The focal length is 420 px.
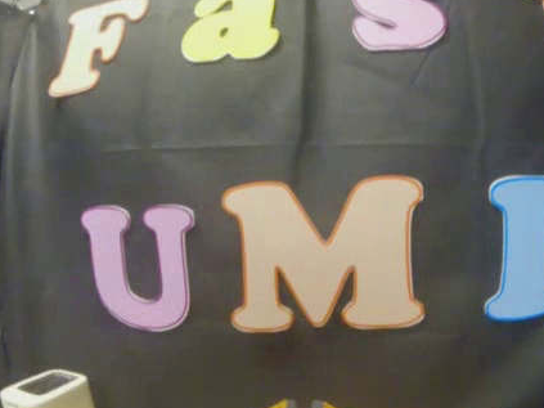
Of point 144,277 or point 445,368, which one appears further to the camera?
point 144,277

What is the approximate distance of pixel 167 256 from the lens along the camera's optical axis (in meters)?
0.81

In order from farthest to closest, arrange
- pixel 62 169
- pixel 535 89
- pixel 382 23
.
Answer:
pixel 62 169 → pixel 382 23 → pixel 535 89

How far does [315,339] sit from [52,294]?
633 mm

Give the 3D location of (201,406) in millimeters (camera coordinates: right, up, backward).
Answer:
(-165, -499, -801)

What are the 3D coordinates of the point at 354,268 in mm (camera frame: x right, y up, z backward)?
(153, -135, -747)

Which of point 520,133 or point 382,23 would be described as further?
point 382,23

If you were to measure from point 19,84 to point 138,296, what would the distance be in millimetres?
754

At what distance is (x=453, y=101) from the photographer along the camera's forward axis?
28.65 inches

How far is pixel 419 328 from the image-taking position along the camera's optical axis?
2.349 ft

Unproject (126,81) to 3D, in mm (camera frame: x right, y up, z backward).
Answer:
(-332, 316, -863)

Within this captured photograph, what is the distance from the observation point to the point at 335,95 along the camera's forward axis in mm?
781

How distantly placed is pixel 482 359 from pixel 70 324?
3.008 feet

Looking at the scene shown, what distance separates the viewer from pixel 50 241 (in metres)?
0.89

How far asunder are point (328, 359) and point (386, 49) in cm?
71.8

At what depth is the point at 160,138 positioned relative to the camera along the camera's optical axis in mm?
838

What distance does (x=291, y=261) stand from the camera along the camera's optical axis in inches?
30.42

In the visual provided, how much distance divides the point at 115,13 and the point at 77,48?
0.450 ft

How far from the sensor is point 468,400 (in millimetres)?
682

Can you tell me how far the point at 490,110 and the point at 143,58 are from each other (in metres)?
0.75

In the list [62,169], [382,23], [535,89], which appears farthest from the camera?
[62,169]

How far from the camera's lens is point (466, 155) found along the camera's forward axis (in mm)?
716

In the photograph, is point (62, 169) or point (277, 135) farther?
point (62, 169)
